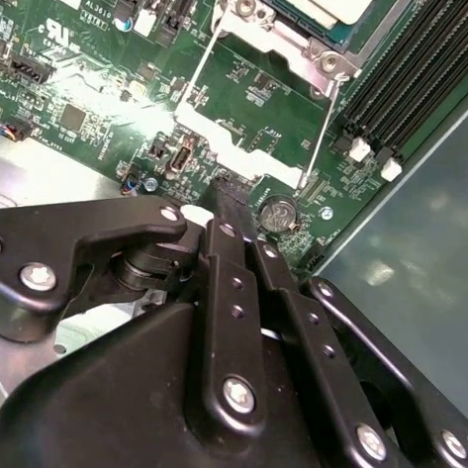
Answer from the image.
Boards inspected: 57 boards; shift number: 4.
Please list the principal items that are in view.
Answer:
Circuit board, coin battery, memory slots, metal lever, black gripper
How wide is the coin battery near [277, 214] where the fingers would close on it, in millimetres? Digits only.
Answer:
21
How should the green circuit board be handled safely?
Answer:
It should be held by its edges, with precautions against static discharge and without pressing on its components.
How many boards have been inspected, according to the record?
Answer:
According to the record, 57 boards have been inspected.
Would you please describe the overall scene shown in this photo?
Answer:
A black mechanical gripper with jointed fingers is positioned over a green circuit board. The board carries many small electronic components, and a bright reflection appears on its surface. Bare metal surfaces are visible beside the board.
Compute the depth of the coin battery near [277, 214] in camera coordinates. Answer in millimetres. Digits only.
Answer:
220
